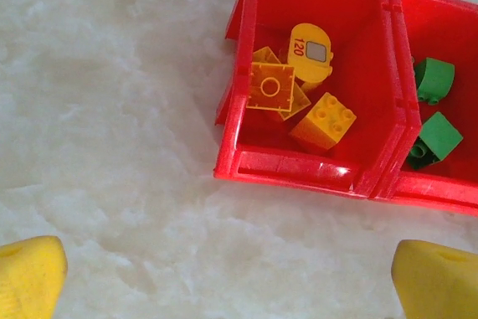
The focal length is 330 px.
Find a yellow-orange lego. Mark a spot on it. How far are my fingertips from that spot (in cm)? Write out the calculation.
Where the fingertips would meet: at (229, 255), depth ≈ 9.4 cm
Yellow-orange lego: at (321, 128), depth ≈ 25.2 cm
Forward = object depth − fingertip depth = 25.2 − 9.4 = 15.8 cm
Right of the fingertips ≈ 7.2 cm
Down from the fingertips ≈ -3.9 cm
Distance = √(forward² + right² + down²) = √(15.8² + 7.2² + (-3.9)²) = 17.8 cm
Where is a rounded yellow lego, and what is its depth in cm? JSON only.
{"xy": [310, 54], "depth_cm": 28.4}
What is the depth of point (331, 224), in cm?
26.6
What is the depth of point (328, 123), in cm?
25.5
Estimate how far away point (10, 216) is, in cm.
21.8
